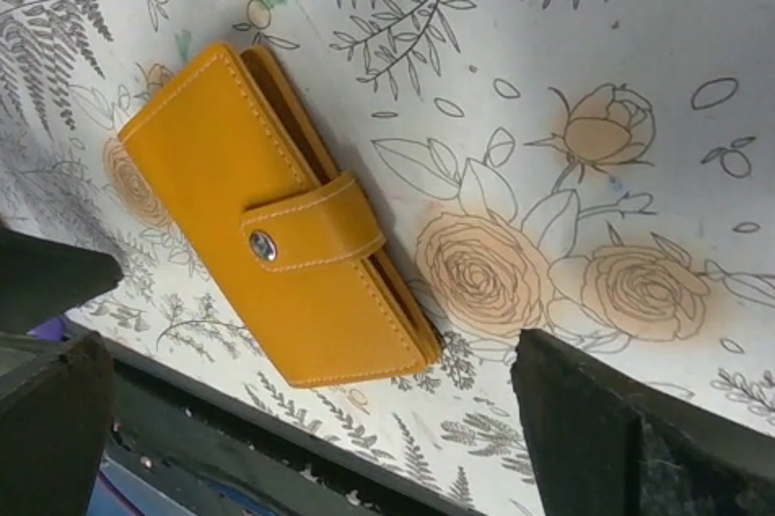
- If the image were mistakenly rotated 180 degrees, which side of centre would the small orange book-like card holder at (269, 210) land on, left or right?
1. left
2. right
- 2
- If a pan meant to centre the white leaf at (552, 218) went the right way but far too far, which edge of the view would the white leaf drift toward, left or right?
1. right
2. left
- 2
- Assuming grippers parked at each side edge of the image and the closer one picks things up, will the left gripper pick up the small orange book-like card holder at (269, 210)?
1. yes
2. no
- 1
- Would shifting the gripper to the right, as the camera sees it, shrink its sideways misalignment with the white leaf?
1. yes
2. no
- 1
